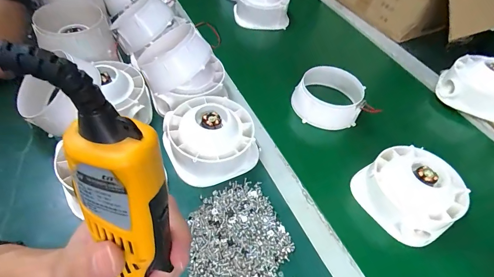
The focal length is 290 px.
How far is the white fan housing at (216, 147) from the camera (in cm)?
44.4
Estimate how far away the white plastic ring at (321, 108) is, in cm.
54.3
